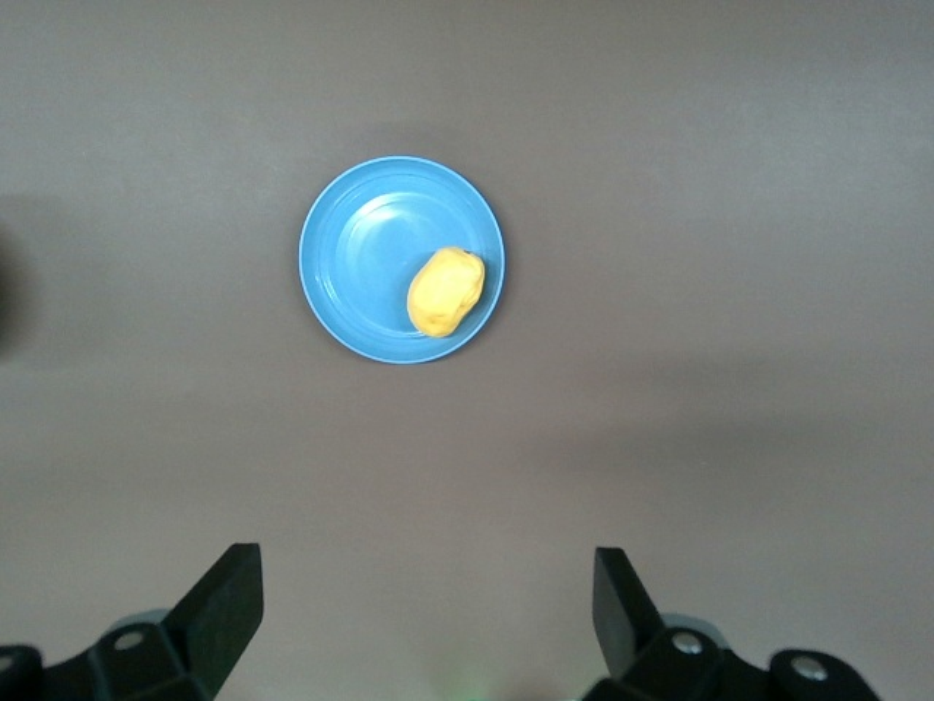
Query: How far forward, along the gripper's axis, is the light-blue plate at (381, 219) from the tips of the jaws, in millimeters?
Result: Estimated 412mm.
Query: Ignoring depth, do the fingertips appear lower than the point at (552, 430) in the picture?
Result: Yes.
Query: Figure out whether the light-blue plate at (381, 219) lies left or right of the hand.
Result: Easy: left.
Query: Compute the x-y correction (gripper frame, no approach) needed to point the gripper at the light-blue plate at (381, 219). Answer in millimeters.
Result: It's 73mm left and 144mm up in the gripper's frame.
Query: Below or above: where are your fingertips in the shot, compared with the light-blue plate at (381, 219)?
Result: The fingertips appear below the light-blue plate at (381, 219) in the shot.
